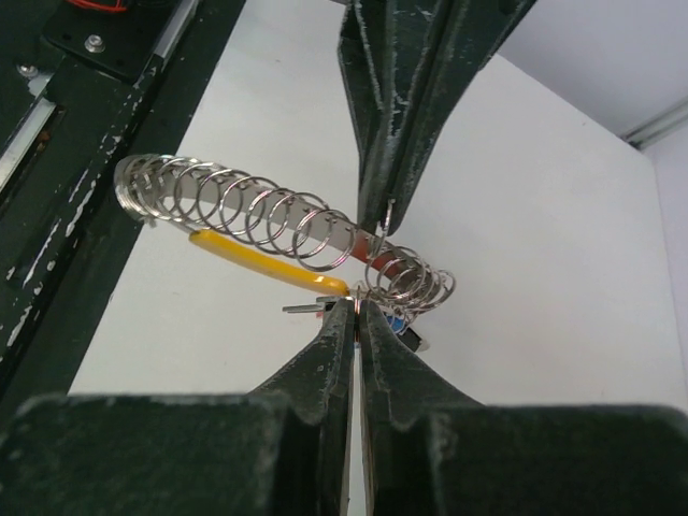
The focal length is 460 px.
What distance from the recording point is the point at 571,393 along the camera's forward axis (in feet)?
1.67

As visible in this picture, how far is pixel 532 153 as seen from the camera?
2.055 feet

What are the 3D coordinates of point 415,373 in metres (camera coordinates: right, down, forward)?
(0.014, 0.022, 0.088)

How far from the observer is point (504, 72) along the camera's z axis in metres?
0.66

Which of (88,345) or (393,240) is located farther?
(393,240)

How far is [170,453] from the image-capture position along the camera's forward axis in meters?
0.03

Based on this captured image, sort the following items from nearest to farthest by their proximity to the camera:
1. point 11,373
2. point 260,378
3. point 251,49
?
point 11,373
point 260,378
point 251,49

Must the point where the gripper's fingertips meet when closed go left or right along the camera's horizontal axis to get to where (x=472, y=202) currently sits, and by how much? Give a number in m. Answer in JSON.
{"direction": "right", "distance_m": 0.147}

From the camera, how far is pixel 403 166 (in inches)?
5.86

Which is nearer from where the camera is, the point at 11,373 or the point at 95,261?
the point at 11,373

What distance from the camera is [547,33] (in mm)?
698

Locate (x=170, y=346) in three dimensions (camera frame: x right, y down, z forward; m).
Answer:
(-0.124, 0.064, 0.336)

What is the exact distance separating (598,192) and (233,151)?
21.29 inches

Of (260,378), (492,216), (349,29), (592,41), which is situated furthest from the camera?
(592,41)

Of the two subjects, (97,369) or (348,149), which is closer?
(97,369)

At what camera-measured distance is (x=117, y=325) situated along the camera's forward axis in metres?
0.33

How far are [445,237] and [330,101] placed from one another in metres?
0.19

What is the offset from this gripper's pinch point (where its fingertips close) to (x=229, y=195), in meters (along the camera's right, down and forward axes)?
(-0.041, -0.038, 0.003)

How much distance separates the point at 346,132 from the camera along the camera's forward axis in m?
0.48

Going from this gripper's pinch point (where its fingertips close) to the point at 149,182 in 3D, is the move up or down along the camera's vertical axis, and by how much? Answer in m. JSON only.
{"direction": "up", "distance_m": 0.042}

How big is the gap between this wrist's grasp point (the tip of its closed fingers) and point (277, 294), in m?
0.25

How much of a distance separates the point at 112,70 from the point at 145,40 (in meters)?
0.04

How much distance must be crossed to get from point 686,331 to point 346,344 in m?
0.73

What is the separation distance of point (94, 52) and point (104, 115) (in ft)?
0.18

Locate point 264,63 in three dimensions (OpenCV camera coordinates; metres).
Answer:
(-0.079, -0.194, 0.464)

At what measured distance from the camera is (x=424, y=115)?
0.463 feet

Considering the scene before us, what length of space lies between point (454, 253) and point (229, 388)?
274mm
